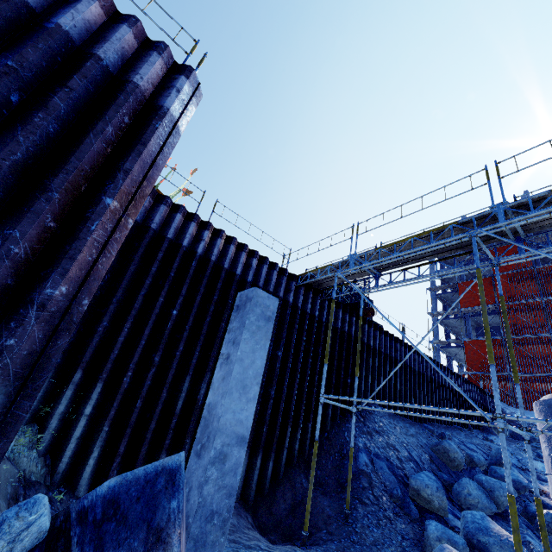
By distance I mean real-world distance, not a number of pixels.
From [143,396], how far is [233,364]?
12.2ft

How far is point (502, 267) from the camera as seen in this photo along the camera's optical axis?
34188 mm

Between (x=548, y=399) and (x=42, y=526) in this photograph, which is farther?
(x=548, y=399)

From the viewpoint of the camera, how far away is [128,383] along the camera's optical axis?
670cm

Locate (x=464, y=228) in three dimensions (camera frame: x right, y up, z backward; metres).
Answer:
(4.89, 1.22, -7.16)

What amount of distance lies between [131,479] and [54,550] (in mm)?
576

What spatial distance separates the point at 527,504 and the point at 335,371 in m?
7.79

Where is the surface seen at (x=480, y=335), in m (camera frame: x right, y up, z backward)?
(28.18, -8.13, -37.97)

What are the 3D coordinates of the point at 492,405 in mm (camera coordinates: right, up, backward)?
(17356, -10428, -22172)

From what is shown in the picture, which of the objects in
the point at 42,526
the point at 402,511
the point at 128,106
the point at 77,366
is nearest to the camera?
the point at 42,526

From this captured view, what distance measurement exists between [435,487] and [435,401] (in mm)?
9610

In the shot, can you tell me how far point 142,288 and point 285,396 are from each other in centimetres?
600

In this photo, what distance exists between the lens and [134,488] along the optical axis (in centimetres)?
203

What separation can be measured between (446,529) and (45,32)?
38.9ft

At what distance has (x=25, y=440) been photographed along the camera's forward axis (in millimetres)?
5344

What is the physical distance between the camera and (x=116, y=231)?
12.3 ft

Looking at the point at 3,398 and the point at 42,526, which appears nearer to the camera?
the point at 42,526

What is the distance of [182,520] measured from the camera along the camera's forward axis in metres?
2.08

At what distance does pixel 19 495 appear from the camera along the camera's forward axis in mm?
4793

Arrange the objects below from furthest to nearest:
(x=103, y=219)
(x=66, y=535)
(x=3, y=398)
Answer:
(x=103, y=219) > (x=3, y=398) > (x=66, y=535)

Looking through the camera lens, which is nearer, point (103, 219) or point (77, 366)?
point (103, 219)

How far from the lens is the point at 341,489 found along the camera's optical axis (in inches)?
337

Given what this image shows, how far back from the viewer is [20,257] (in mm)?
2949
